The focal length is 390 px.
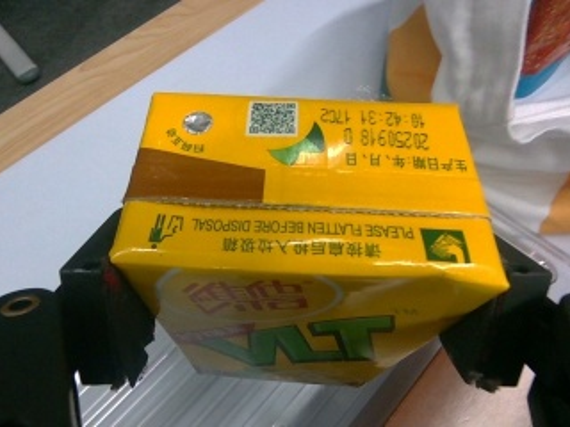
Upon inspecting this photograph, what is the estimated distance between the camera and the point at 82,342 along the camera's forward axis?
7.0 centimetres

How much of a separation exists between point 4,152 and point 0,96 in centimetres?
110.3

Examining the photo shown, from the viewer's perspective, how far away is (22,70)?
1.127 meters

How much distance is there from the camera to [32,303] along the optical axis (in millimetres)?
65

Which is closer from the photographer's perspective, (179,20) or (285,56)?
(285,56)

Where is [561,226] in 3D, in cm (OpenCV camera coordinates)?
(16.1, 0.8, 24.0)

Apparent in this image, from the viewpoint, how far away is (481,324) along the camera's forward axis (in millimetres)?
77

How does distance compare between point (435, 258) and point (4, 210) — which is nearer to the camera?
point (435, 258)

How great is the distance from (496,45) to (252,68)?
193 mm

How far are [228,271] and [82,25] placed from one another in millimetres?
1530

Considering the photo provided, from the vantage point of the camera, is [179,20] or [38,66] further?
[38,66]

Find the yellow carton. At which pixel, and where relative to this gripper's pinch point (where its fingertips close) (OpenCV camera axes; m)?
[300,221], offset (0.003, -0.001, -0.041)

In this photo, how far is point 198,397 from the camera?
0.680ft

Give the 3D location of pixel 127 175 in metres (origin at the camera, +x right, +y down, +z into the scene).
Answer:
(-0.114, -0.028, 0.271)

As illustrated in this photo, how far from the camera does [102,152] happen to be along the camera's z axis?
280 millimetres

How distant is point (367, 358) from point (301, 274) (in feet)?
0.195

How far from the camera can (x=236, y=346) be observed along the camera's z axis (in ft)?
0.352

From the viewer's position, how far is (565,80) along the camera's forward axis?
31.4 centimetres
